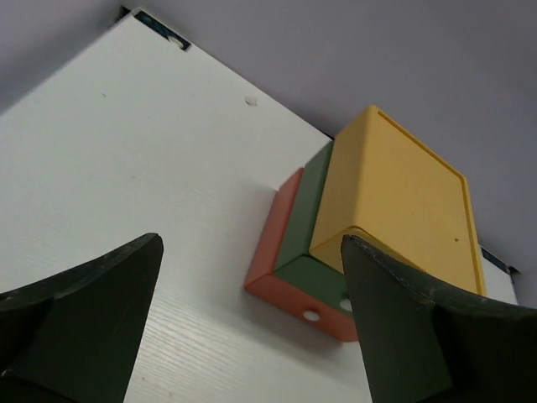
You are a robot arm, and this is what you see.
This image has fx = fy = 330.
Would you say the yellow top drawer located at (392, 193) is less than 58 cm from the gripper's fingertips?
1: No
2: Yes
2
